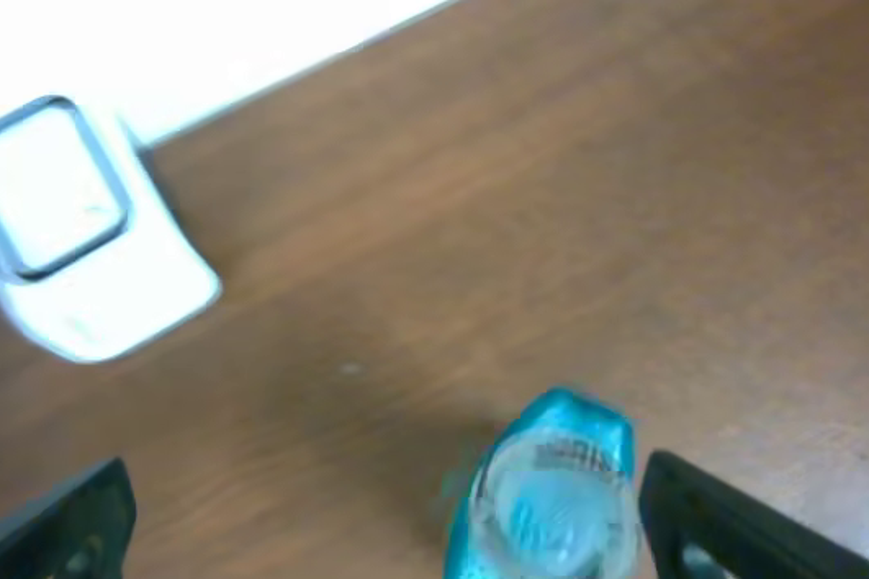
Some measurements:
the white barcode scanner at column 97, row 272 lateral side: Left.
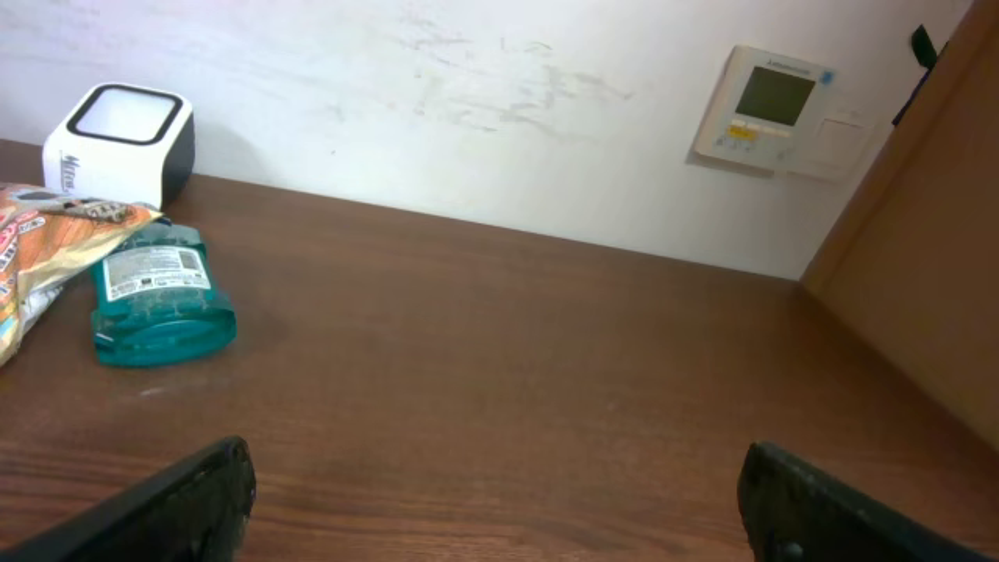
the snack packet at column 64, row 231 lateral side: Left.
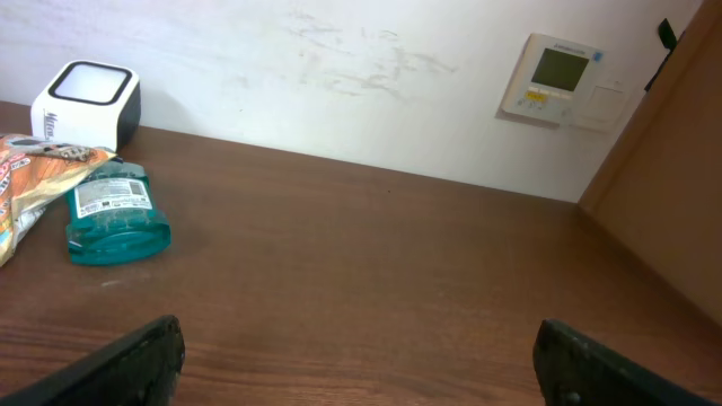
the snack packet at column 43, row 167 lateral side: Left.
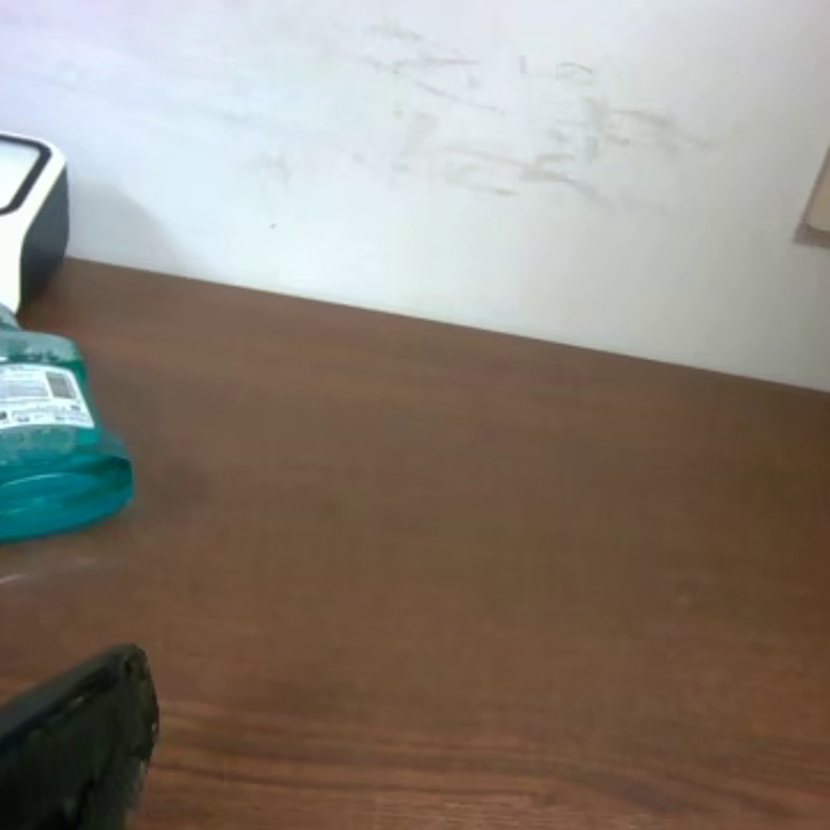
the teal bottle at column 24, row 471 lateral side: Left.
